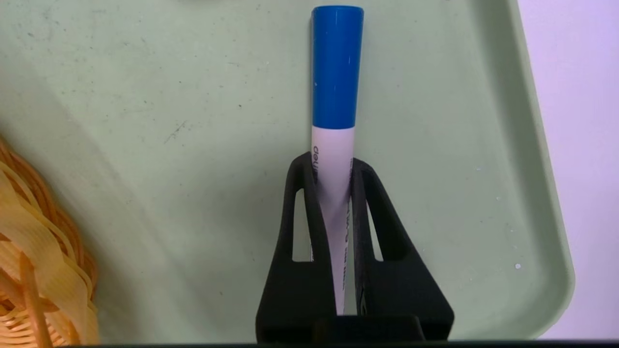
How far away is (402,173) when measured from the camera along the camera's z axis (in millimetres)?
127

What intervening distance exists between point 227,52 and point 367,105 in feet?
0.18

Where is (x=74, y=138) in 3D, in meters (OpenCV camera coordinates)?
(-0.094, -0.015, 0.123)

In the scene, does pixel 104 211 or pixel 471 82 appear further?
pixel 104 211

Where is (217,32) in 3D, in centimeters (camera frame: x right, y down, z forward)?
(-3.2, -5.1, 10.9)

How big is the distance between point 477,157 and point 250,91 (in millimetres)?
93

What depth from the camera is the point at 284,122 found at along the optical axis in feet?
0.40

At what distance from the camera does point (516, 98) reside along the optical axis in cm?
11.5

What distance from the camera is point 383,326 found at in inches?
2.98

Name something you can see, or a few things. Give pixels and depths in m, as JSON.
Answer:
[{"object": "blue-capped marker", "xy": [334, 96], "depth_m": 0.127}, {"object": "small round yellow basket", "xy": [33, 251], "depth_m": 0.101}]

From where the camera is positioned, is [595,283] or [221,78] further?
[595,283]

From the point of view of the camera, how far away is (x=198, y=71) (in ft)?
0.37

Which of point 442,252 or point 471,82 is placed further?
point 442,252

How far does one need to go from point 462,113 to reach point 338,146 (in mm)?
50

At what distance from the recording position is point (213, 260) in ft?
0.47

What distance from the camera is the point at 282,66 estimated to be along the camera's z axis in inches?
4.46

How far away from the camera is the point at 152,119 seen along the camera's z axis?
120 mm

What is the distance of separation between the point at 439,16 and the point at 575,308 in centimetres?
15.7
